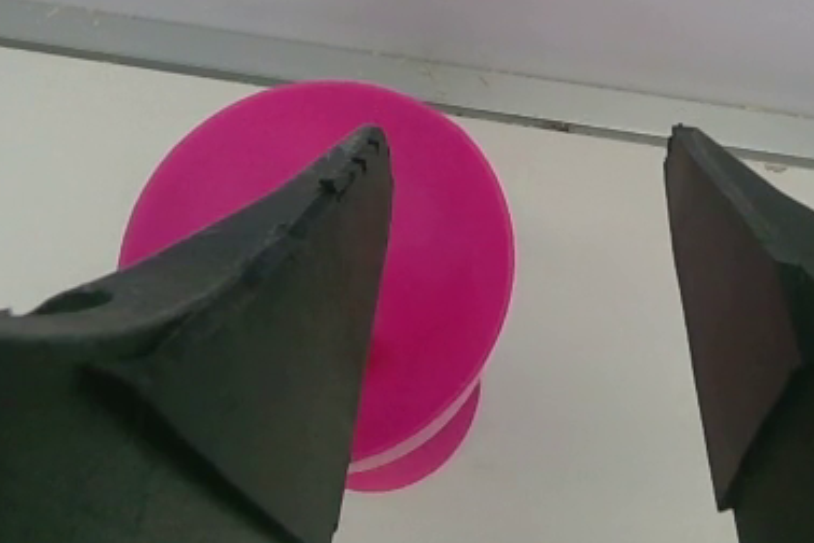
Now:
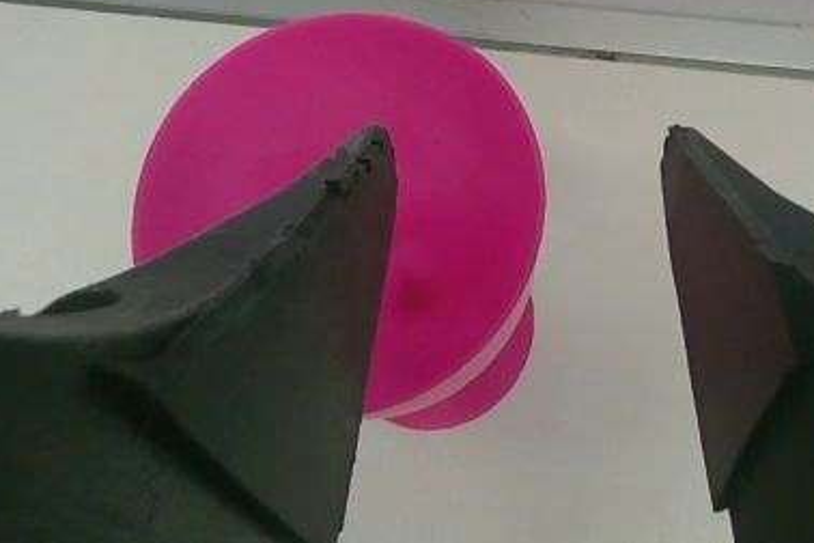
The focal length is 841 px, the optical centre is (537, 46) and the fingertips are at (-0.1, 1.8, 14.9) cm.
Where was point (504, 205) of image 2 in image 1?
[470, 264]
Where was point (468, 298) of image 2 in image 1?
[436, 360]
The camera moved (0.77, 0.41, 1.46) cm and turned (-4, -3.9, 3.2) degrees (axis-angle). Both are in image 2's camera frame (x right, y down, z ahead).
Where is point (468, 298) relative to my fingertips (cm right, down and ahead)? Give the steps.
In image 1: (436, 360)
Lens distortion: small
Without the rotation = (436, 360) rotated by (4, 3.9, -3.2) degrees = (511, 297)
Parallax in x = 511 - 468 = 43 px
Pixels from centre = 511 - 537 = -26 px
Depth = (focal length * move right - pixels from centre * move ahead) / parallax = (841 * 0.77 - (-26) * 1.46) / 43 = (647.57 - (-37.96)) / 43 = 685.53 / 43 = 15.9 cm
Right of the camera = (x - centre x) * depth / focal length = (468 - 537) * 15.9 / 841 = -1.3 cm
Down from the camera = (y - centre y) * depth / focal length = (298 - 46) * 15.9 / 841 = 4.8 cm
Offset = (right, down, depth) - fingertips = (-1.3, 4.8, 15.9) - (-0.1, 1.8, 14.9) = (-1.2, 3.0, 1.0) cm
Between the fingers? no
